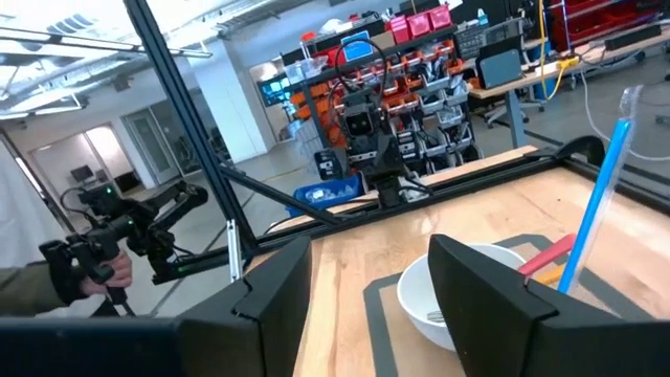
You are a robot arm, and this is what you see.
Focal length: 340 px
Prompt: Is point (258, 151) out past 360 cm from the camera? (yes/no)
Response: Yes

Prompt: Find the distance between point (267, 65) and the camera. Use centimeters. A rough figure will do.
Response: Around 534 cm

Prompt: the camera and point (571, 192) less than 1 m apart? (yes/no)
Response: Yes

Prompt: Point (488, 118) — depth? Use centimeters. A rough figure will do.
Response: Around 397 cm

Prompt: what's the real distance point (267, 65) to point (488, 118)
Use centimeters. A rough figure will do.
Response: Around 337 cm

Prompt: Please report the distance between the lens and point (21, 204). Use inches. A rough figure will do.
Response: Around 81 in

